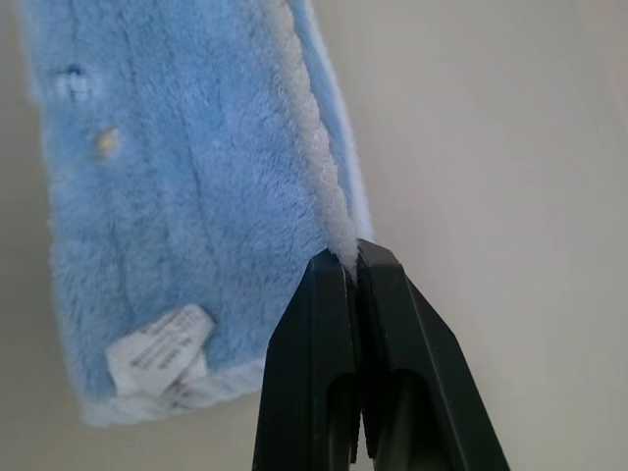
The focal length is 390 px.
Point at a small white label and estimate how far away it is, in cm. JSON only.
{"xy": [160, 355], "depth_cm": 11.0}
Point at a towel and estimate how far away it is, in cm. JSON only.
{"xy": [199, 152], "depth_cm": 12.4}
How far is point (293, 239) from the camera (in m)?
0.116
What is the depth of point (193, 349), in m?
0.111
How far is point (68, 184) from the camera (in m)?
0.118
